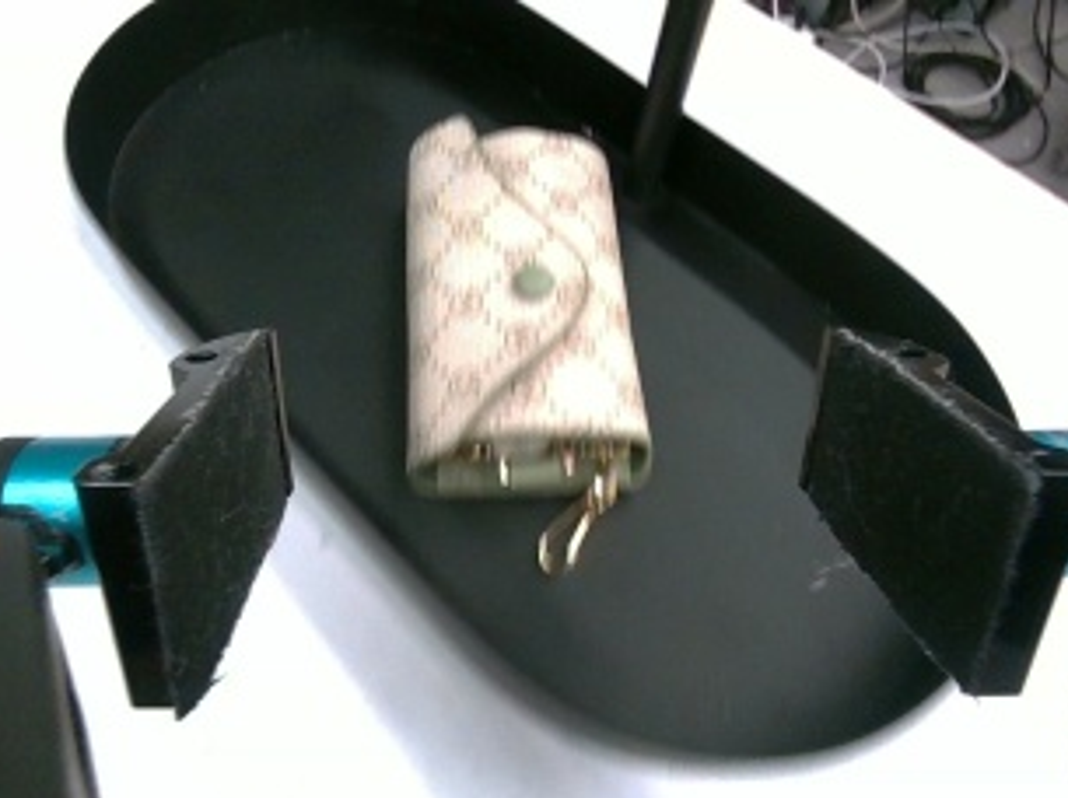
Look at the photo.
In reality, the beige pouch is 56 millimeters wide.
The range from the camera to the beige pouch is 183 millimeters.
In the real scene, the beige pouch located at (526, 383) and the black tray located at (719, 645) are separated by 78 millimeters, point to point.
